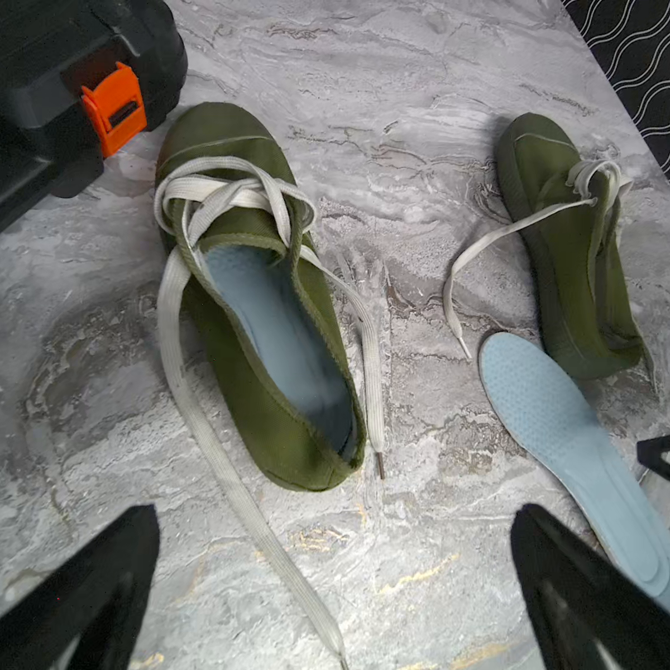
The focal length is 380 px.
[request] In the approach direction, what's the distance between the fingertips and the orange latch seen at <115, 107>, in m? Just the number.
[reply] 0.199
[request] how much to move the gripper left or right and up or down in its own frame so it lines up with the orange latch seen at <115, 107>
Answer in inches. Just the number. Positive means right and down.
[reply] (-5.4, -3.6)
